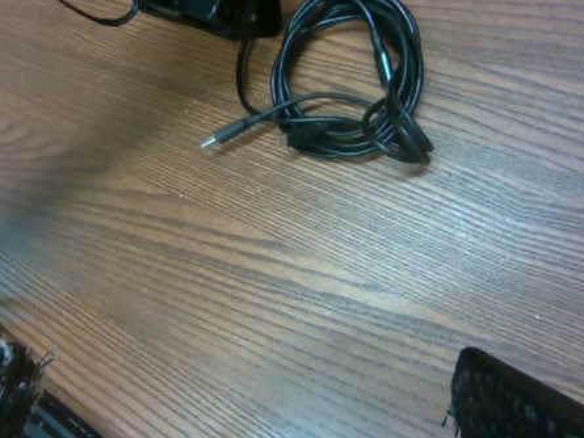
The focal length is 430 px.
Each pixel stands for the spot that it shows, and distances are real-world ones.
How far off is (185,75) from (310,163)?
14.2 cm

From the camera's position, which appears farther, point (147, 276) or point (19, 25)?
point (19, 25)

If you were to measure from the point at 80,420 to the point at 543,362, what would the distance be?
1.136 ft

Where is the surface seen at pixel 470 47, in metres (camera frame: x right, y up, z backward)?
(0.120, 0.116, -0.298)

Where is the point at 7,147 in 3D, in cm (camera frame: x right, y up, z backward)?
(-29.9, 7.5, -41.6)

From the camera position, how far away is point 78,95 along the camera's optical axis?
0.396m

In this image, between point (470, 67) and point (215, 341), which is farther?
point (215, 341)

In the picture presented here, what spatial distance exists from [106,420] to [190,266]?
0.486 feet

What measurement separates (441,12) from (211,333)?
0.288m

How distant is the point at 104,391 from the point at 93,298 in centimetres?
7.9

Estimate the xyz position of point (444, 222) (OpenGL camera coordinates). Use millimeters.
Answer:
(98, -2, -288)

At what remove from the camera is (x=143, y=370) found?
337 millimetres

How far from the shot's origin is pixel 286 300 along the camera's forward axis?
0.311 metres

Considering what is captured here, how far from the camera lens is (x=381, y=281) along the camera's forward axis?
29.5 centimetres

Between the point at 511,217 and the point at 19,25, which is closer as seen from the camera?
the point at 511,217

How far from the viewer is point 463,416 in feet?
0.315

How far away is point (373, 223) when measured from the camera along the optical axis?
0.301m

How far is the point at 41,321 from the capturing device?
0.374 m

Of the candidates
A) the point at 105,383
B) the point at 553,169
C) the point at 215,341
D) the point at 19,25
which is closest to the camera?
the point at 553,169

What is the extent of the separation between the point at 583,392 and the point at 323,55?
27.2 cm

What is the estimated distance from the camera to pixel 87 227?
0.372 metres

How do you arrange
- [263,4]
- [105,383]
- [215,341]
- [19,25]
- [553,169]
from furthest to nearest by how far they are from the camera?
[19,25], [105,383], [215,341], [263,4], [553,169]

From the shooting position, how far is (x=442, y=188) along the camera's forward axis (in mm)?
291
